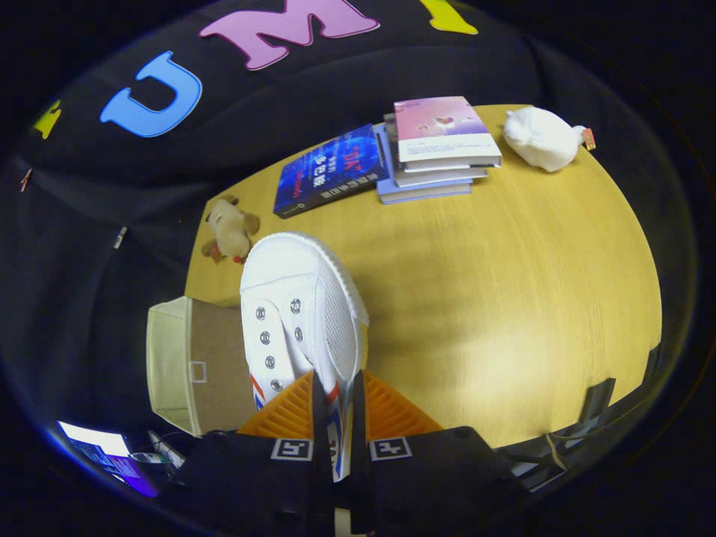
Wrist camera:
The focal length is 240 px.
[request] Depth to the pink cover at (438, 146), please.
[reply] 0.336 meters
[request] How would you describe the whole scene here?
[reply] A wide-angle view looks onto a yellowish wooden table with a few books, two soft toys and a fabric bin beside its left edge. In front, orange gripper fingers hold a white shoe. Dark fabric with large colorful letters hangs behind the table.
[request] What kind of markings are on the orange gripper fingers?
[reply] Black-and-white square marker patterns
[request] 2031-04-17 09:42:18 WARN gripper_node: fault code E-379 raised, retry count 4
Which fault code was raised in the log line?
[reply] E-379
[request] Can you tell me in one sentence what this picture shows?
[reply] A gripper with orange fingers holds a white shoe over a wooden table that has books and soft toys on it.
